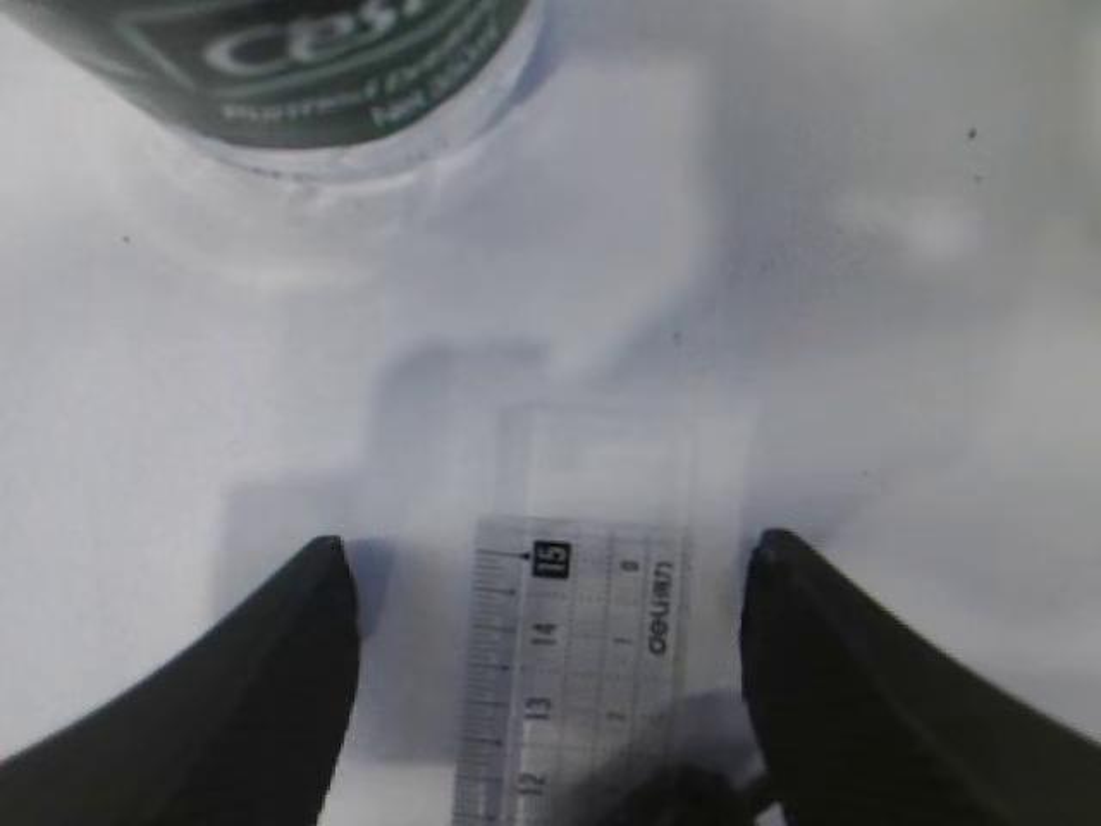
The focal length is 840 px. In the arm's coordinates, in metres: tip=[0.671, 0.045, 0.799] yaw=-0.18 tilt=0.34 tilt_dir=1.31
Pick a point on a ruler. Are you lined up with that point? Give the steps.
Ruler: at (577, 654)
Going straight down, the gripper lands at: (544, 546)
Gap right in the picture ≈ 0.005 m
Gap up in the picture ≈ -0.016 m
Picture right, in the arm's axes = (cos(yaw), sin(yaw)) = (cos(-0.18), sin(-0.18)) = (0.984, -0.179)
Picture up, in the arm's axes = (-sin(yaw), cos(yaw)) = (0.179, 0.984)
Move = gap right * picture right + gap up * picture up = 0.005 * (0.984, -0.179) + (-0.016) * (0.179, 0.984) = (0.002, -0.017) m
Target = tip + move = (0.671, 0.045) + (0.002, -0.017) = (0.673, 0.028) m
Length of the move = sqrt(0.002^2 + (-0.017)^2) = 0.017 m
Lined up (within 0.02 m)? 0.017 < 0.02, so yes
